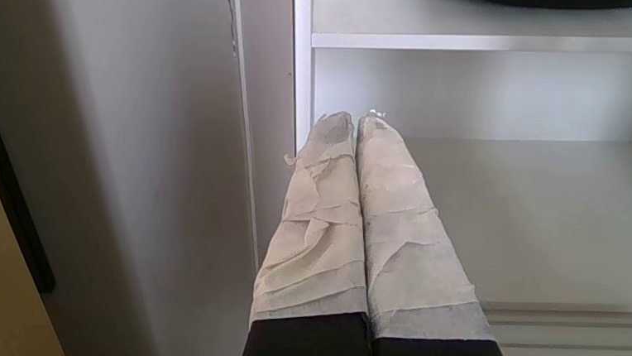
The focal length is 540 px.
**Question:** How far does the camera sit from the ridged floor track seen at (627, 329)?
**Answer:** 83.9 cm

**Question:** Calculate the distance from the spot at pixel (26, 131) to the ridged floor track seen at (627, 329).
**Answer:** 86.7 cm

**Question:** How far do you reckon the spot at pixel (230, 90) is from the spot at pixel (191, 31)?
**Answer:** 6.5 cm

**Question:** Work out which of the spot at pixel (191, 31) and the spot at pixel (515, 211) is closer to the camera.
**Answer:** the spot at pixel (191, 31)

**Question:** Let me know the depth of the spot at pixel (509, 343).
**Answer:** 81.9 cm

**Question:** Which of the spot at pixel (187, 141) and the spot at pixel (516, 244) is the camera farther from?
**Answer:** the spot at pixel (516, 244)

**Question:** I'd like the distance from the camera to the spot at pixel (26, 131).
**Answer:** 51.1 cm

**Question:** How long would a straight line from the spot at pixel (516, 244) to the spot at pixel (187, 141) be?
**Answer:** 68.5 cm

